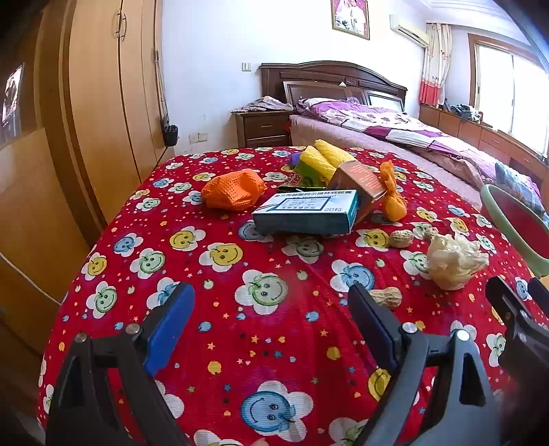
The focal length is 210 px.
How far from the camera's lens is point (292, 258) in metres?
0.17

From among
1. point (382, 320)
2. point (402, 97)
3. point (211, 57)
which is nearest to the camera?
point (382, 320)

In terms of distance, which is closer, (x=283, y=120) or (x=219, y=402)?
(x=219, y=402)

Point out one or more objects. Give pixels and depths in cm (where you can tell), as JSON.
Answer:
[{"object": "crumpled white paper", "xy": [453, 261]}, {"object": "red smiley-flower cloth", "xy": [220, 329], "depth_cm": 12.4}, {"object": "orange tied bag", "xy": [393, 199], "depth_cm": 19.5}, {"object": "blue box", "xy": [305, 213], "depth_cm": 16.4}, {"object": "nightstand", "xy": [264, 127], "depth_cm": 163.6}, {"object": "orange foam net", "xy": [233, 189]}]

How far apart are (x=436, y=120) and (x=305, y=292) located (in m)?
3.60

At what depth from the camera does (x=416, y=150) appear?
2.896ft

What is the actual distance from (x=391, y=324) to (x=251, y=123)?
1.77 m

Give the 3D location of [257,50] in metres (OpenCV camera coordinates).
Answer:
(-0.136, -1.665, 1.471)

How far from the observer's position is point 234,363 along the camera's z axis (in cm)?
10.6

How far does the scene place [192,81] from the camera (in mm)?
1471

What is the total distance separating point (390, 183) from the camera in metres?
0.19

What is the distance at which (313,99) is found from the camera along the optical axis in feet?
5.17

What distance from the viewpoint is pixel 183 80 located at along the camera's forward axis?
1.43 m

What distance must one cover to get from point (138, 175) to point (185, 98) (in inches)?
48.90

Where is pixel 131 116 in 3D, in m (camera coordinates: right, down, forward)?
(-0.605, -0.476, 0.665)

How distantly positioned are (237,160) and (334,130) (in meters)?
1.07

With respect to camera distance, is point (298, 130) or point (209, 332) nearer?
point (209, 332)

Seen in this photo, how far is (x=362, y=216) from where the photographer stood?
196mm
